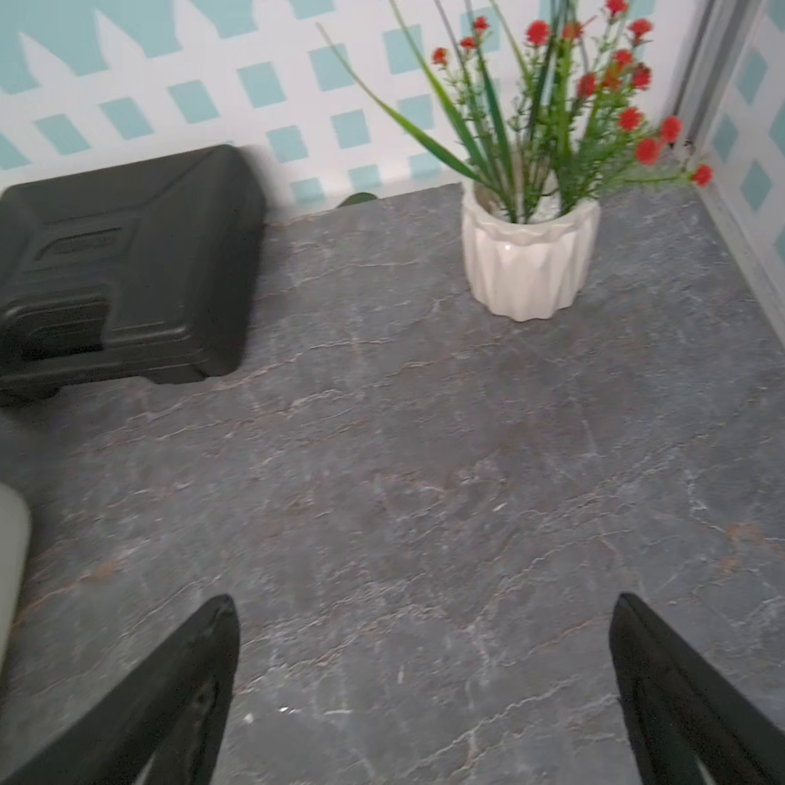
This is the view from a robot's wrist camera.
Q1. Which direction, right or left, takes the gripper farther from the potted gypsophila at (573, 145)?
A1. left

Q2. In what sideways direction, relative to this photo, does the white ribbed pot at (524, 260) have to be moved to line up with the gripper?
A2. left

